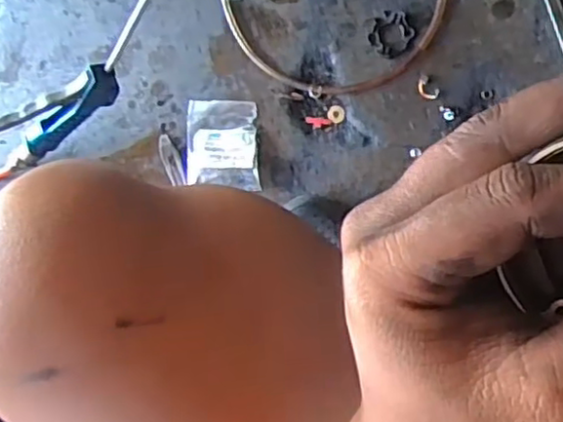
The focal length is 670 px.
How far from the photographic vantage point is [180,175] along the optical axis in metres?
0.688

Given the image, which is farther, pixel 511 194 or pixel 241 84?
pixel 241 84

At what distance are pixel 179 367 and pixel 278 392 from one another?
0.149 ft

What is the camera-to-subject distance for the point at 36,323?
249 mm

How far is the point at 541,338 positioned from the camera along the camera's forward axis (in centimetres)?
16.4

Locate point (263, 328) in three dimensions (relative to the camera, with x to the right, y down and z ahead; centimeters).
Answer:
(-0.6, 4.7, 27.7)

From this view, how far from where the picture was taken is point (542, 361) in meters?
0.160

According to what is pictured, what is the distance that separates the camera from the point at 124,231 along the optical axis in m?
0.263

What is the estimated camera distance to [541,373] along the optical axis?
0.159 metres

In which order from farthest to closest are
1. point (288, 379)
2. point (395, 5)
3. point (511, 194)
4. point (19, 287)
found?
point (395, 5), point (288, 379), point (19, 287), point (511, 194)

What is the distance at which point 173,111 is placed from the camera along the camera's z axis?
698 mm

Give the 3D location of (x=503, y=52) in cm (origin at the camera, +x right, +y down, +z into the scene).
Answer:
(20.7, -14.8, 59.3)

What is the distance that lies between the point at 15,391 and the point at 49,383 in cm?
1.4

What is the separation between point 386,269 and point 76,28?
636 millimetres

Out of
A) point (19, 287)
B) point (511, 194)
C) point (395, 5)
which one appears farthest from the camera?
point (395, 5)

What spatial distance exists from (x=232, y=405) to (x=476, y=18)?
47.0cm

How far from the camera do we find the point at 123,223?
0.265m

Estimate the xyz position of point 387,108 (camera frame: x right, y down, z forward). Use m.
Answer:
(0.105, -0.100, 0.635)

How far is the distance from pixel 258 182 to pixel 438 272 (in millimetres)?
507

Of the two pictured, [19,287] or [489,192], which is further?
[19,287]

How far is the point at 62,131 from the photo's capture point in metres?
0.672

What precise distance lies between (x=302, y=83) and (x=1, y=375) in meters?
0.459

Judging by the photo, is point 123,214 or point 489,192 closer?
point 489,192
